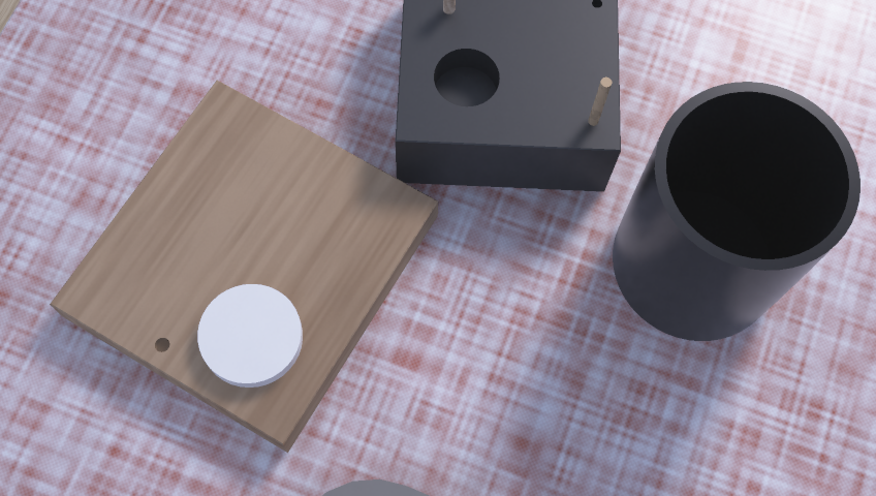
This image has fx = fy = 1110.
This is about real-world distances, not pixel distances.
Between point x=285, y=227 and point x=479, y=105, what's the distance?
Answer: 98 mm
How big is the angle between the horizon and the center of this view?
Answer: 70°
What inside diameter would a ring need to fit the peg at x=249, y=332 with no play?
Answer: 42 mm
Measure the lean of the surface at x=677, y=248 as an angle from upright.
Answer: 0°
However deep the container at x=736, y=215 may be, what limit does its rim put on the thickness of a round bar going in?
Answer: 67 mm
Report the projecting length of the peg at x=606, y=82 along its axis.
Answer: 34 mm
